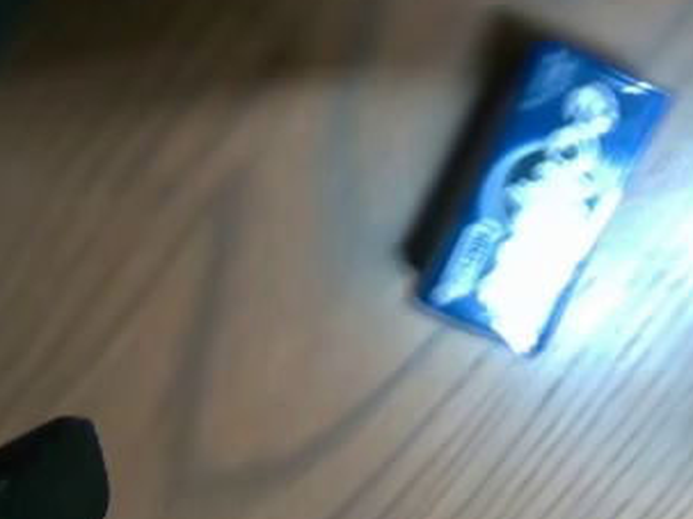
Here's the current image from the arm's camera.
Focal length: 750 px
- the blue Eclipse gum pack width across (mm): 35
- the blue Eclipse gum pack range from camera (mm): 183
- the blue Eclipse gum pack real-world length (mm): 75
